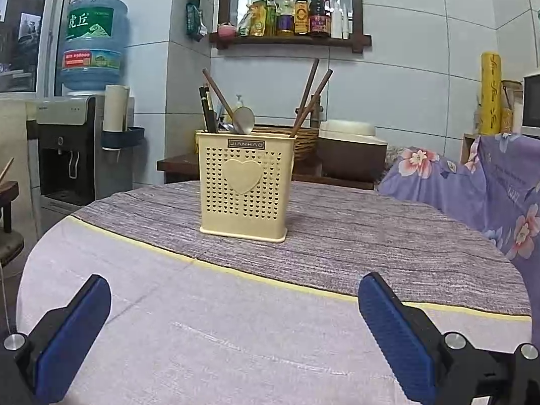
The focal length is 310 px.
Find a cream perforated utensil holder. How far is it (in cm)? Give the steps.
Location: (246, 173)
Opposite edges: (200, 183), (289, 189)
Apparent size = √((289 − 200)² + (189 − 183)²) = 89 px
True size ≈ 13.0 cm
Distance from the camera = focal length × true size / apparent size = 310 × 13.0 / 89 = 45.3 cm
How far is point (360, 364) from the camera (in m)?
0.202
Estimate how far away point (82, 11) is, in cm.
94.0
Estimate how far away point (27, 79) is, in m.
1.065
